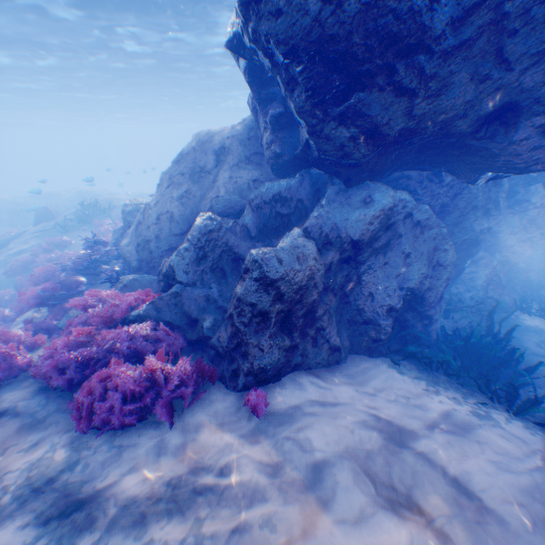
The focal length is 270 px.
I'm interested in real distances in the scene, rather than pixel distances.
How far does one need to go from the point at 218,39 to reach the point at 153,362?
22005mm

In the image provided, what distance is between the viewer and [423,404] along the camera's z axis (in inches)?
186

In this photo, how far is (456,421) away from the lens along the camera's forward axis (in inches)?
171

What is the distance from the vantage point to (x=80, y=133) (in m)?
69.2

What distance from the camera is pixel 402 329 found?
697cm

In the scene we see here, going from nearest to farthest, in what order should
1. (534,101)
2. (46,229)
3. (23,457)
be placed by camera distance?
(23,457) → (534,101) → (46,229)

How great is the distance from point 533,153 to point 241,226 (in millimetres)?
5526

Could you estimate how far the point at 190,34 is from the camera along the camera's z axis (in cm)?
1725

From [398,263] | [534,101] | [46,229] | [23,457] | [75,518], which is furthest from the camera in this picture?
[46,229]

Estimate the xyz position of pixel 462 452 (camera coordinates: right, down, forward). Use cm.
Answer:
(256, 242, 366)

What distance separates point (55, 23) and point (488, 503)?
24959mm

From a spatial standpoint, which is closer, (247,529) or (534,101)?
(247,529)

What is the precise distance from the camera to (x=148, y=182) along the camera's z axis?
75312mm

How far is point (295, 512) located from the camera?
2.78 meters

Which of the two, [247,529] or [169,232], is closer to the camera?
[247,529]

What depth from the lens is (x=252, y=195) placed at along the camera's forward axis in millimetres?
6562

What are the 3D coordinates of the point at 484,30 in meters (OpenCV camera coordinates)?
(2.89, -3.31, 3.73)

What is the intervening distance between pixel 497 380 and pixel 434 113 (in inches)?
238

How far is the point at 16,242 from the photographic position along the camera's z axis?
17.4 m

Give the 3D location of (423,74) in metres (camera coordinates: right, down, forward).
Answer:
(2.25, -2.95, 4.06)

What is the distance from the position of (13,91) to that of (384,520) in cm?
4351

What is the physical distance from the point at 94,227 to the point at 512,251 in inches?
868

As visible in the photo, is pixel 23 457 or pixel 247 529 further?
pixel 23 457
